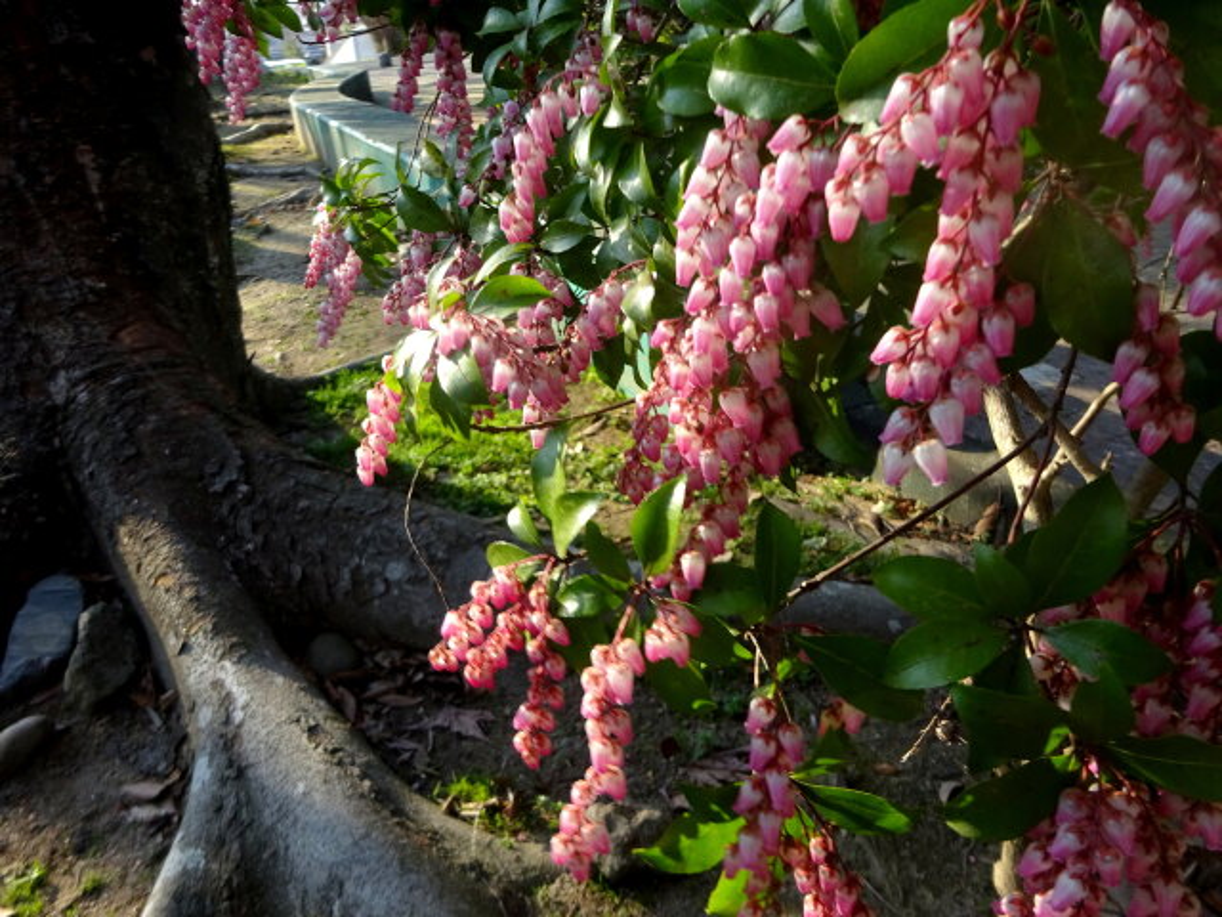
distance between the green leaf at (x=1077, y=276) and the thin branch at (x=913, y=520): 127 mm
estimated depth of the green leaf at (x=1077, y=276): 340 mm
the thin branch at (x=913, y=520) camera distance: 448 mm
